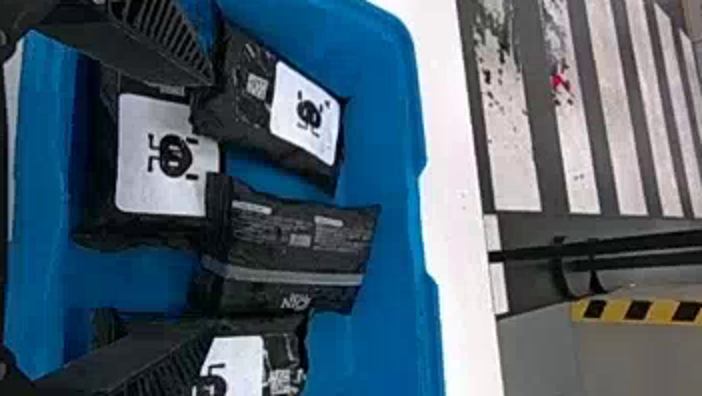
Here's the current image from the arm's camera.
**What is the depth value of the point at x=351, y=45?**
I'd say 0.339 m.

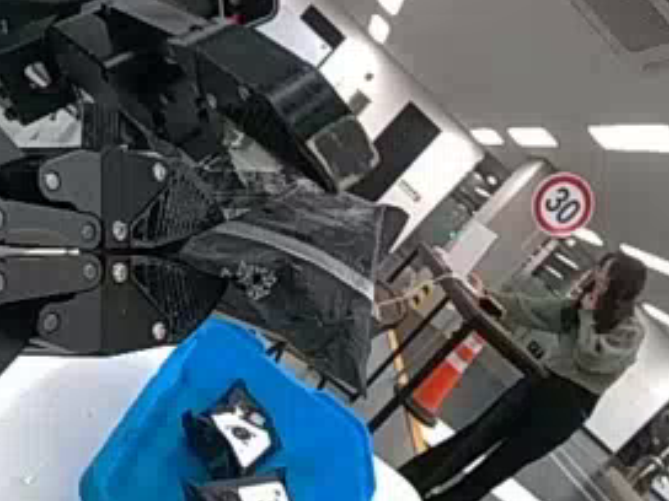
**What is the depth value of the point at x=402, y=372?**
I'd say 3.369 m.

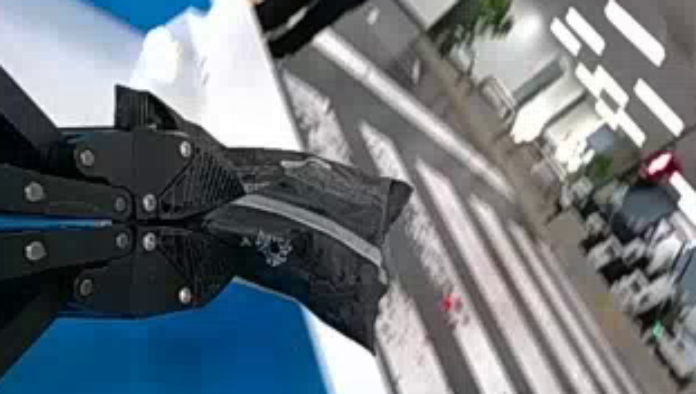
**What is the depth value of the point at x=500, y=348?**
I'd say 2.852 m.

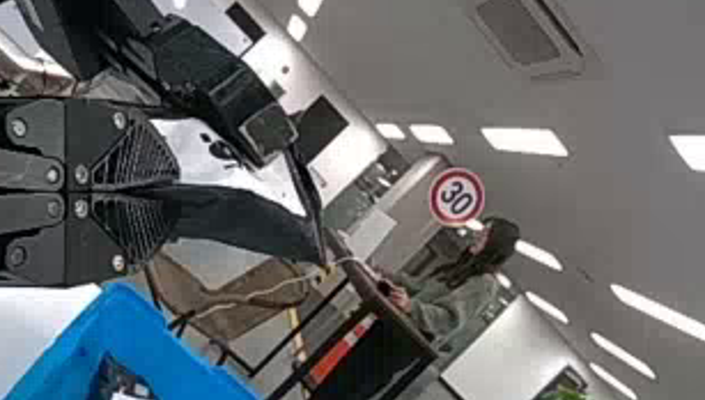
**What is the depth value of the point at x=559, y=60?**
I'd say 3.066 m.

